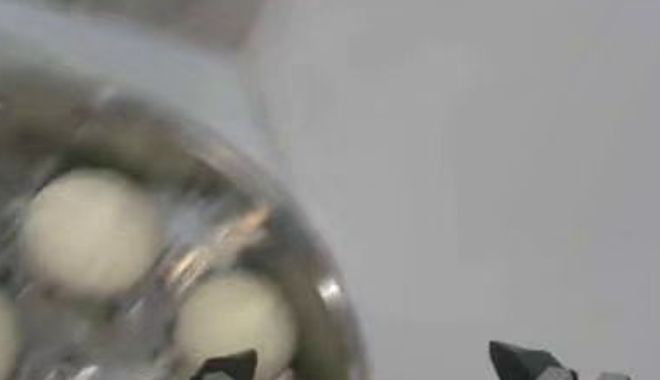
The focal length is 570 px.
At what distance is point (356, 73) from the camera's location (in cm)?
68.7

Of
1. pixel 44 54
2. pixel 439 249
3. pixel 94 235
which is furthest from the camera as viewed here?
pixel 44 54

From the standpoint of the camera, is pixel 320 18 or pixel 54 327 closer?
pixel 54 327

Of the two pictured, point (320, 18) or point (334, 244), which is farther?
point (320, 18)

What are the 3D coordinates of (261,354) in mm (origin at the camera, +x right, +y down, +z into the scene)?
(-39, 95, 323)

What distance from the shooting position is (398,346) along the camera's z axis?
57.0cm

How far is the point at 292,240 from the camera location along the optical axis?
36.0 centimetres

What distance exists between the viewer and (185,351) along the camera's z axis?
321mm

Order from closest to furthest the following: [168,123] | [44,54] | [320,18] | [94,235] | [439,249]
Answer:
[94,235]
[168,123]
[439,249]
[44,54]
[320,18]

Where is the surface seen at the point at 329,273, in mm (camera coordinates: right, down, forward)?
(0, 52, 350)

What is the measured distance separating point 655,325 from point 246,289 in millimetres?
288

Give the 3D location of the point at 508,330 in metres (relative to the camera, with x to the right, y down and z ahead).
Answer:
(0.154, 0.121, 0.477)

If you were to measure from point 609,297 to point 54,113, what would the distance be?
0.398m

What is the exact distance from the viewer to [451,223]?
0.544m

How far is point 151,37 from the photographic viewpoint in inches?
30.63

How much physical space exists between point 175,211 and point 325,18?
17.91 inches

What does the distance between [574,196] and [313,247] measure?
23.2 centimetres

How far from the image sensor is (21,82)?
0.309m

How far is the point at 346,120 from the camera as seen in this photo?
686 mm

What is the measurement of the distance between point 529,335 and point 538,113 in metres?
0.192

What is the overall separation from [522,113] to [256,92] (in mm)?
432

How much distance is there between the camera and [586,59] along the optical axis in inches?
18.47

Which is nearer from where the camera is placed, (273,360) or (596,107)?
(273,360)
